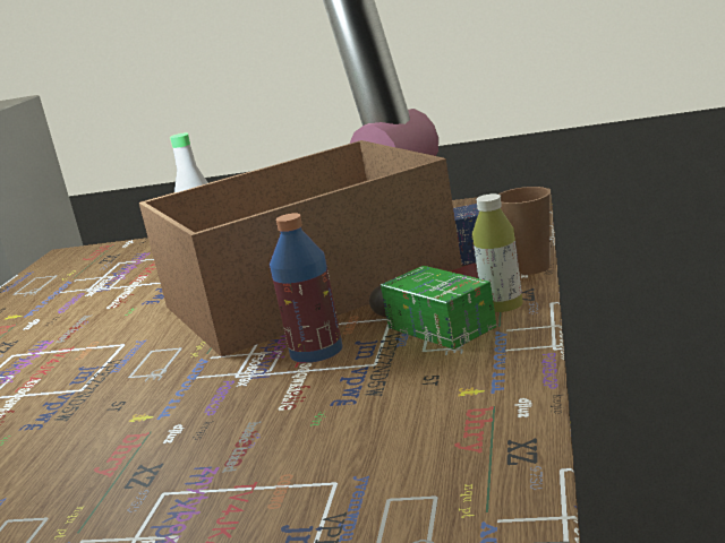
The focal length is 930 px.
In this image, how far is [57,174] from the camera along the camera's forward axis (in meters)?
2.429

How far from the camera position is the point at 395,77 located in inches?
62.19

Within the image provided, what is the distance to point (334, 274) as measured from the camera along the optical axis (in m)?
1.275

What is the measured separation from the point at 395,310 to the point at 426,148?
497 mm

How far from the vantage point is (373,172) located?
1.522 metres

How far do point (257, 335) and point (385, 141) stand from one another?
469 millimetres

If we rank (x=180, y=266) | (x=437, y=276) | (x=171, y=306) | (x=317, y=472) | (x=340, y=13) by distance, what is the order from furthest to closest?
1. (x=340, y=13)
2. (x=171, y=306)
3. (x=180, y=266)
4. (x=437, y=276)
5. (x=317, y=472)

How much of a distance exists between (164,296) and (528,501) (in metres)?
0.788

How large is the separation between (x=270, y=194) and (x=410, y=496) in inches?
28.97

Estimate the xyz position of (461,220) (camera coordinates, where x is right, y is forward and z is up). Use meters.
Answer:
(0.145, 1.367, 0.075)

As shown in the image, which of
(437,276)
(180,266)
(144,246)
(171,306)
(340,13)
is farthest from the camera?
(144,246)

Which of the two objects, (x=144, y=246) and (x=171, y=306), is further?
(x=144, y=246)

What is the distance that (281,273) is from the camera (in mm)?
1125

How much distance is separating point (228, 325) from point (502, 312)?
1.167 feet

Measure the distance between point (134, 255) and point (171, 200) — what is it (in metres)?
0.385

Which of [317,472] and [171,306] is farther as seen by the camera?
[171,306]

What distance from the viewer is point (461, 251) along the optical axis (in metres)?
1.383

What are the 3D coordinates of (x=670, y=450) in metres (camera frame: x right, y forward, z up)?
(0.758, 2.304, -0.443)

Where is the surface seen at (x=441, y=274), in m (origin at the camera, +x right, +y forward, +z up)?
(0.100, 1.193, -0.004)

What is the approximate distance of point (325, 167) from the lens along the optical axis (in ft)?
4.965

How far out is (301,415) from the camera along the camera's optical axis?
1.031 metres

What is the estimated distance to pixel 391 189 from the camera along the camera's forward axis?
128.6cm
